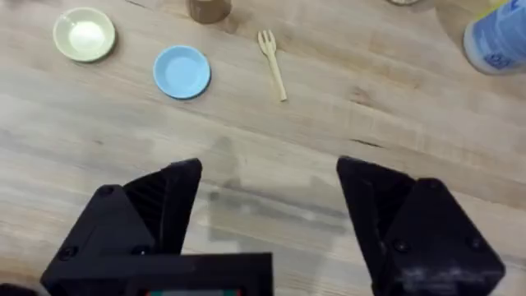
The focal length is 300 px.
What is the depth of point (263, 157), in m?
0.441
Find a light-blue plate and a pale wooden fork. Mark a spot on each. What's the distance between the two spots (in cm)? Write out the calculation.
Light-blue plate: at (182, 66), depth ≈ 43.6 cm
Pale wooden fork: at (265, 36), depth ≈ 46.1 cm
Gap across the image ≈ 13.2 cm
Depth gap = 46.1 - 43.6 = 2.5 cm
Straight-line distance = sqrt(gap across the image^2 + depth gap^2) = sqrt(13.2^2 + 2.5^2) = 13.4 cm
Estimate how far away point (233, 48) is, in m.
0.456
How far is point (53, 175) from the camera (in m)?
0.396
